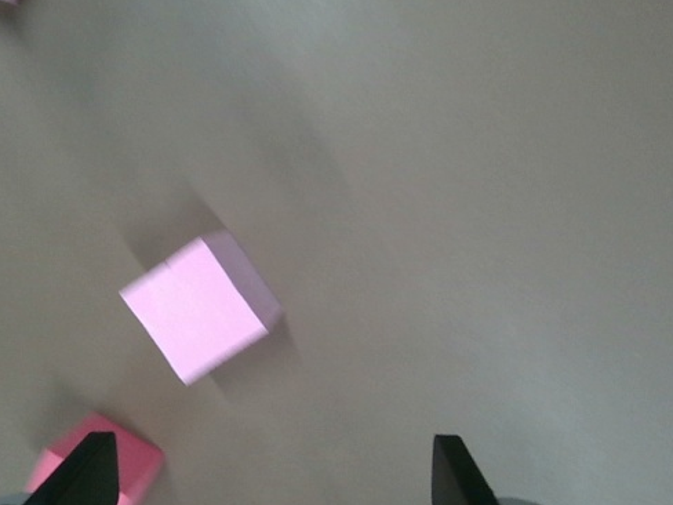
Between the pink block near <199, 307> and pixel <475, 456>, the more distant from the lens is pixel <475, 456>.
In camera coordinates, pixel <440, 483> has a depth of 14 centimetres.
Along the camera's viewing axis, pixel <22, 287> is 37 centimetres out.
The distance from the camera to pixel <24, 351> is 37 centimetres.
